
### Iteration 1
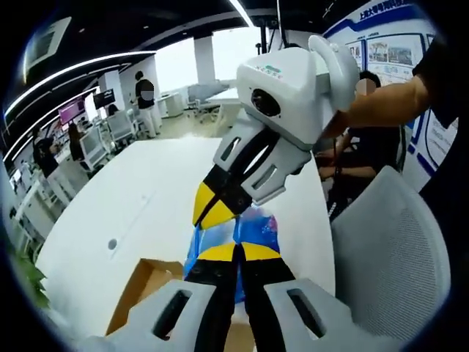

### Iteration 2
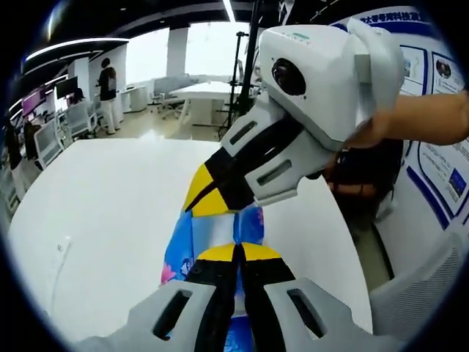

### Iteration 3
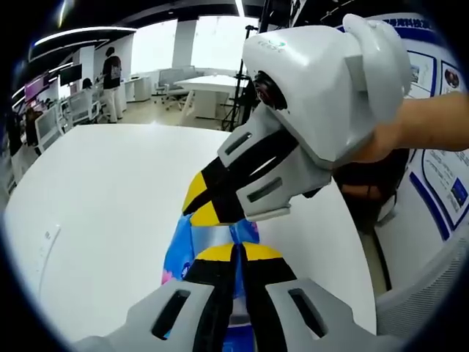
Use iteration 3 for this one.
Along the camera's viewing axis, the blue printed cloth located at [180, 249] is 12.0 centimetres out.
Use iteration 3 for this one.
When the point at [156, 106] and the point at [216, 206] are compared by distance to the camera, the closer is the point at [216, 206].
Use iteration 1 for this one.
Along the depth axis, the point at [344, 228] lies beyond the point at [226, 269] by 22.4 centimetres.
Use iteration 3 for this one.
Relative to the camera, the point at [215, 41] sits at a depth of 309.9 centimetres.
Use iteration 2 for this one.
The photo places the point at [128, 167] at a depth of 34.5 centimetres.
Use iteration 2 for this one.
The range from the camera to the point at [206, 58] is 340.2 centimetres.
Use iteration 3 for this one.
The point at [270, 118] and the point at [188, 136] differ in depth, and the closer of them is the point at [270, 118].
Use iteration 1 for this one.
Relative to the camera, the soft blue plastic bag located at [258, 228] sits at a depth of 13.8 centimetres.
